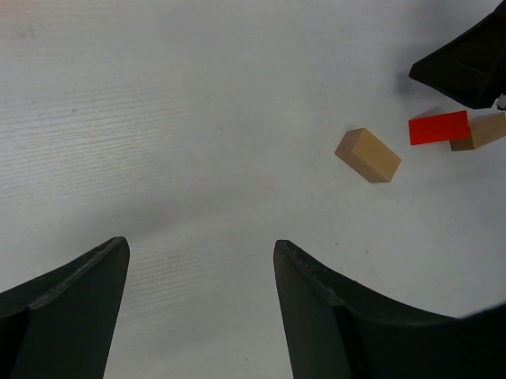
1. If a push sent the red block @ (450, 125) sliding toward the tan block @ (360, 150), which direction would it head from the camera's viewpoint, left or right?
left
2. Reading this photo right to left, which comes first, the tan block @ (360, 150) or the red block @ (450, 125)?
the red block
